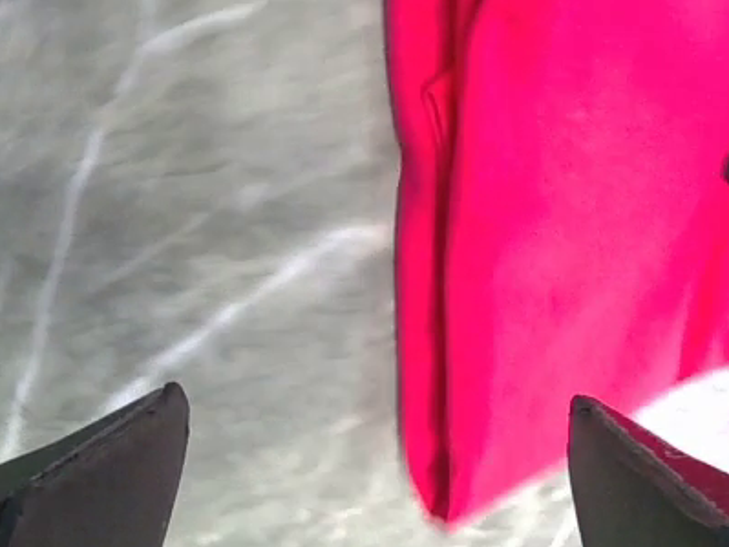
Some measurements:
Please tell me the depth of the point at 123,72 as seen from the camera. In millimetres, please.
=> 167mm
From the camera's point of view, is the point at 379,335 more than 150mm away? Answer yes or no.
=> Yes
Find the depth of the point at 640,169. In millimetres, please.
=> 261mm
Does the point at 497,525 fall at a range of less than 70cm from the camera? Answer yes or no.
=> Yes
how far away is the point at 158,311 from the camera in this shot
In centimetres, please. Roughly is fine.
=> 19cm
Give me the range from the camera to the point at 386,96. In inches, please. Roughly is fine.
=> 8in
